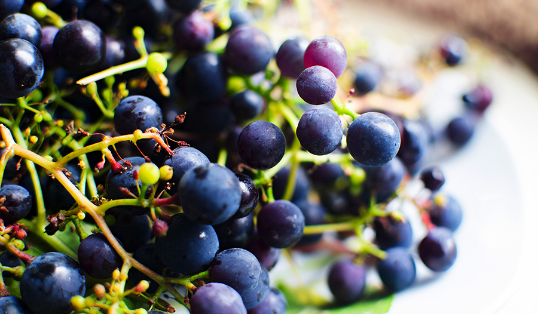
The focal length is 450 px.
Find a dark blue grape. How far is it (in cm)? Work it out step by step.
Pixel: (187, 246)
Edges: (155, 243), (218, 248)
Size in pixels = sqrt((218 - 155)**2 + (248 - 243)**2) = 63 px
Physical size ~ 1.4 cm
Distance from the camera = focal length * physical size / size in pixels = 450 * 1.4 / 63 = 10.0 cm
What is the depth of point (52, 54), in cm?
12.1
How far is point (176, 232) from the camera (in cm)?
9.9
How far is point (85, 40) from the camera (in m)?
0.115
